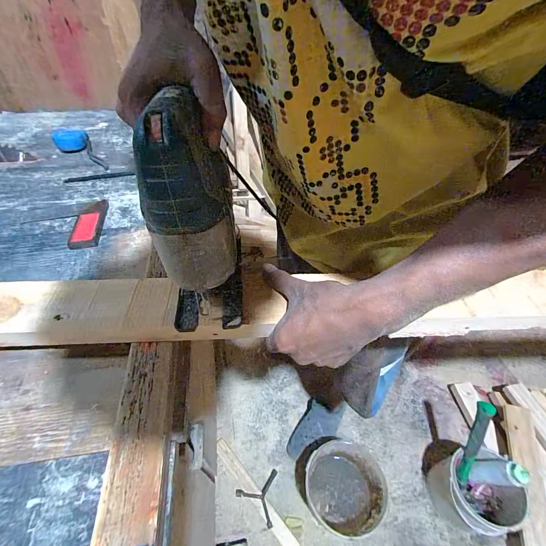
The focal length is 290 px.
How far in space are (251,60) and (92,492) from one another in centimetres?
39.2

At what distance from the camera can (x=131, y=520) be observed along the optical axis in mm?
222

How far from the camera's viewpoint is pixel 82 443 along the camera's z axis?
0.284 metres

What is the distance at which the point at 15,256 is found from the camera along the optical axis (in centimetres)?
45.6

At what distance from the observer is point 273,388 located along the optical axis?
1.085m

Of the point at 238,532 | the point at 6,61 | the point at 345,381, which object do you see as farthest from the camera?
the point at 6,61

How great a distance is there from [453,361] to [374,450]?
51.1 centimetres

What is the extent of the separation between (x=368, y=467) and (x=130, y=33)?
5.995 feet

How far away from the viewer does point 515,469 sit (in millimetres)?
725

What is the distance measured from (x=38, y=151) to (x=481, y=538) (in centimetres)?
150.5

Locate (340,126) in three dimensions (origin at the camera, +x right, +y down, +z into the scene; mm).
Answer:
(53, -115, 231)

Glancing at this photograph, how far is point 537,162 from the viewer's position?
0.222m

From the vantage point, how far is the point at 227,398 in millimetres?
1050

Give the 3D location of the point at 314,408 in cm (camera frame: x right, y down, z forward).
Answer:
(13.6, 43.9, 94.4)

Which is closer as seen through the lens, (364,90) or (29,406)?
(364,90)

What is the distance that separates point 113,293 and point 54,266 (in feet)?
0.611

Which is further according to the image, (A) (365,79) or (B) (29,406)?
(B) (29,406)

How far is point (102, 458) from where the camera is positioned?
0.276 metres

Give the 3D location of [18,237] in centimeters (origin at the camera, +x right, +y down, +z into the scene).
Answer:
(-42.3, -6.0, 48.6)

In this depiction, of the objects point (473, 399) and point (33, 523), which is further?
point (473, 399)

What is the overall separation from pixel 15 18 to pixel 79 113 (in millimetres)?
859

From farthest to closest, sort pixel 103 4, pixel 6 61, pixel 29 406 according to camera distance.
pixel 6 61, pixel 103 4, pixel 29 406

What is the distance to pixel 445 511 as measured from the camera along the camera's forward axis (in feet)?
2.756
